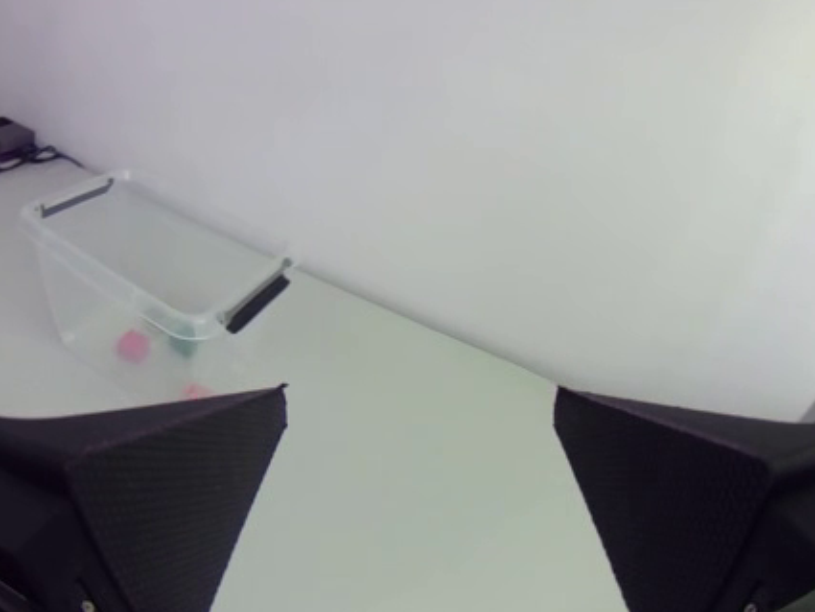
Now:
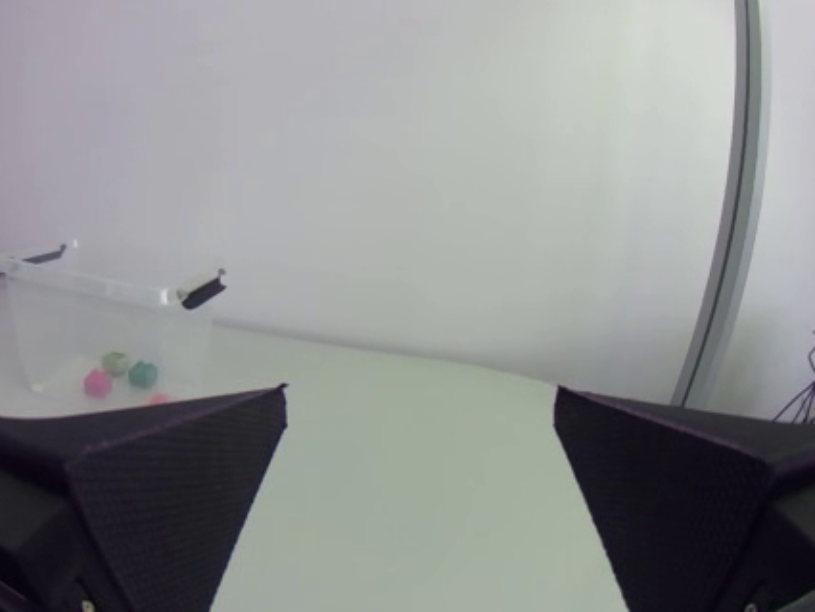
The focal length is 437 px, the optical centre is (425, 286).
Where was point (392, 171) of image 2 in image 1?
[528, 151]
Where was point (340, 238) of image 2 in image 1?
[448, 211]
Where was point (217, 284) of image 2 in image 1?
[279, 282]
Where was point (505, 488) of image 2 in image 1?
[533, 579]
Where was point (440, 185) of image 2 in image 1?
[580, 183]
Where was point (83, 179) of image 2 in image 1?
[164, 75]
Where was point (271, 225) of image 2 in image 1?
[371, 175]
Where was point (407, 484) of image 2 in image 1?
[438, 555]
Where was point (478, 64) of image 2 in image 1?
[663, 51]
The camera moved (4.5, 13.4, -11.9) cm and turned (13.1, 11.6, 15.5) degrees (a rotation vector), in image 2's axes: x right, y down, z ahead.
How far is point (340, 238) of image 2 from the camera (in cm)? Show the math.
In image 1: (448, 211)
Lens distortion: small
Corrected for the turn = (448, 211) rotated by (-13.1, -11.6, -15.5) degrees = (353, 319)
Parallax in y = 319 - 238 = 81 px
Pixels from centre = 319 - 286 = 33 px
Depth = (focal length · move down - pixels from centre · move ahead) / parallax = (437 · 13.4 - 33 · (-11.9)) / 81 = (5855.8 - (-392.7)) / 81 = 6248.5 / 81 = 77.1 cm
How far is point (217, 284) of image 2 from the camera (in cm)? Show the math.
In image 1: (279, 282)
Lens distortion: too large to triangulate
Depth by eye ≈ 47.0 cm
